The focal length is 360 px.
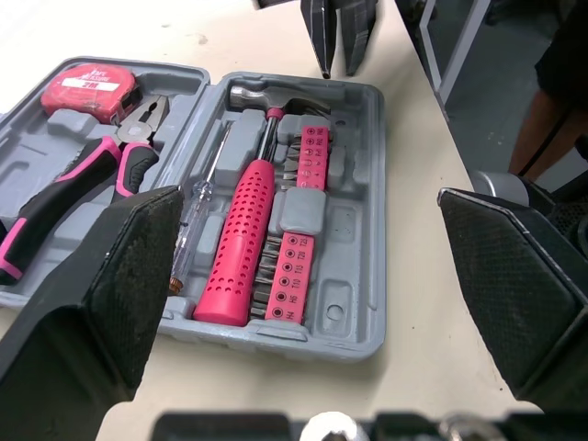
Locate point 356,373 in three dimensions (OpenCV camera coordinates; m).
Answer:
(0.027, 0.065, 0.151)

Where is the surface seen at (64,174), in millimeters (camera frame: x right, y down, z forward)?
(-131, -26, 206)

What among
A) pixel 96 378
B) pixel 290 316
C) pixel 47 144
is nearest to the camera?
pixel 96 378

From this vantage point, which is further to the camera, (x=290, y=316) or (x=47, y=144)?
(x=47, y=144)

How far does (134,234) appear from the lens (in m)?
0.07

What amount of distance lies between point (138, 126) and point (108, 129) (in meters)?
0.02

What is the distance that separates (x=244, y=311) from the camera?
6.05 inches

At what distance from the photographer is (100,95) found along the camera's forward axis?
0.812 ft

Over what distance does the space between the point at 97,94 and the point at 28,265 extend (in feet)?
0.42

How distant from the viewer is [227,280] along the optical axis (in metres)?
0.16

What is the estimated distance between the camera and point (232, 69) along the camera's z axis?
0.32 metres

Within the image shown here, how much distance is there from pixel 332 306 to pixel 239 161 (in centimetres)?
10.2

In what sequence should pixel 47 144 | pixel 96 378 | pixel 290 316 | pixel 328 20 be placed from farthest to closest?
1. pixel 47 144
2. pixel 328 20
3. pixel 290 316
4. pixel 96 378

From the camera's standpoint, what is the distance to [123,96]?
0.820 feet

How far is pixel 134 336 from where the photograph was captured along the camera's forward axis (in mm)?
69

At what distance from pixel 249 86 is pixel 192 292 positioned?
0.17 meters

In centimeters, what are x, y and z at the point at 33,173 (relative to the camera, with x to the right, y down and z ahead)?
(-16.1, -2.8, 22.2)

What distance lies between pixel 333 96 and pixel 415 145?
0.226 ft

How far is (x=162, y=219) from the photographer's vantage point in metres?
0.08

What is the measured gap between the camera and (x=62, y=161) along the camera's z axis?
0.751 feet

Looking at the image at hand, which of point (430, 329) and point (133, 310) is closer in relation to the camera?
point (133, 310)

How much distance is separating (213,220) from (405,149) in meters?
0.14

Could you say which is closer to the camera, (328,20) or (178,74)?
(328,20)
